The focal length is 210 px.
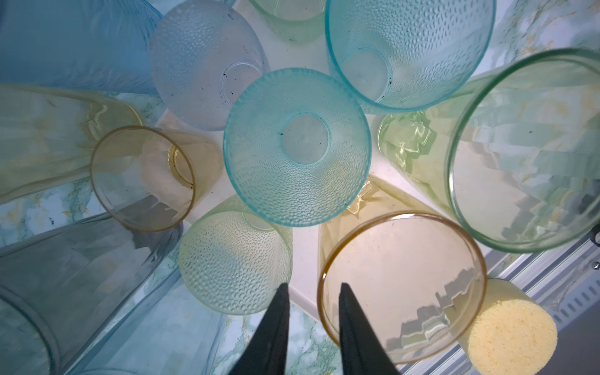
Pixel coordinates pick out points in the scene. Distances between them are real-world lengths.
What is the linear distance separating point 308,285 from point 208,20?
0.262 meters

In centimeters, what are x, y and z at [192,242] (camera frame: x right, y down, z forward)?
(-8.0, 4.3, 13.9)

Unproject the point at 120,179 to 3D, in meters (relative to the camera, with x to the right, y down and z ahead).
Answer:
(-0.151, 0.004, 0.164)

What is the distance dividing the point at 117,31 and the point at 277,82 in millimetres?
103

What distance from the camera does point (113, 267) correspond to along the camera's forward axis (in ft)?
0.497

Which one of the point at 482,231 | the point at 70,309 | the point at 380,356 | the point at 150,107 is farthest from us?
the point at 150,107

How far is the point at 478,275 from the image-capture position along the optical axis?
104mm

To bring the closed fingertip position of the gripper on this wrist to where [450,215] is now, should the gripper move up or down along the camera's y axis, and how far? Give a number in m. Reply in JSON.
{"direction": "up", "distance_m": 0.031}

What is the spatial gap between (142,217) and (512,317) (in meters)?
0.387

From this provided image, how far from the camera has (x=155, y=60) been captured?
0.133 meters

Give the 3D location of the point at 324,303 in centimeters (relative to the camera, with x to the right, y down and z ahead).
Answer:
(0.6, 6.0, 10.4)

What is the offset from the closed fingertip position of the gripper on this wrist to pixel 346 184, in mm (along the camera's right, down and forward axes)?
(20, -45, 24)

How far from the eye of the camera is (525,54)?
21.4 cm

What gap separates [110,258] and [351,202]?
178mm

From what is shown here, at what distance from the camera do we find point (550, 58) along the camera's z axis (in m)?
0.080

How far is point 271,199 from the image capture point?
118 mm

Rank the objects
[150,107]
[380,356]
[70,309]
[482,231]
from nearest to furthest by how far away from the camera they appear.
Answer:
[380,356]
[482,231]
[70,309]
[150,107]

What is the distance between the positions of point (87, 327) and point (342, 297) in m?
0.162

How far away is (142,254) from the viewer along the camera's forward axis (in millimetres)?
179

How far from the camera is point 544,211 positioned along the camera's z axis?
0.114 meters

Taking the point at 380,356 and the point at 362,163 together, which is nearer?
the point at 380,356

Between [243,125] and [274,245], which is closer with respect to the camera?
[243,125]

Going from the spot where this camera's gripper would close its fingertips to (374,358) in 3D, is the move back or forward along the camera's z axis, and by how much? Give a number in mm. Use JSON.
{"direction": "back", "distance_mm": 36}

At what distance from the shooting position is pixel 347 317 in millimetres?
73

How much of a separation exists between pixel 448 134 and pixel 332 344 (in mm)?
303

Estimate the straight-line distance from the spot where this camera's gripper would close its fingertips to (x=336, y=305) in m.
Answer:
0.023
